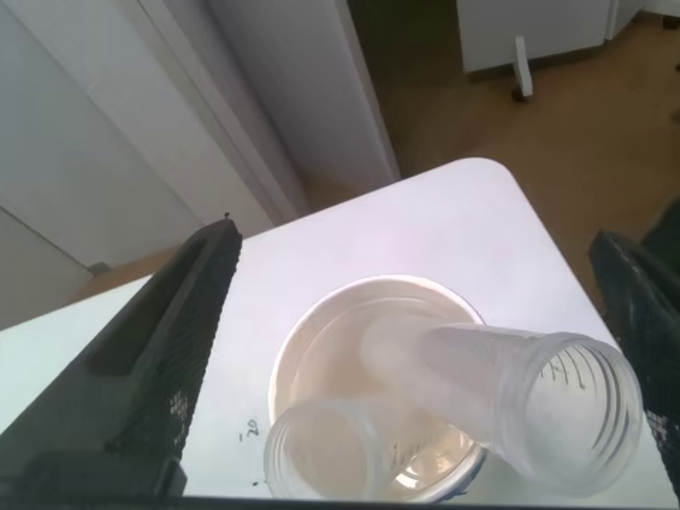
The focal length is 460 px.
what's the gap in depth from the spot at (319, 451) to the blue paper cup @ (303, 340)
[millimetres] Number only.
=> 32
Could you estimate how far the spot at (523, 301) is from the camera? [millimetres] Number only.
=> 239
Report the point-to-point distance between the spot at (424, 138) and the blue paper cup @ (303, 340). [millimetres] Number only.
=> 1239
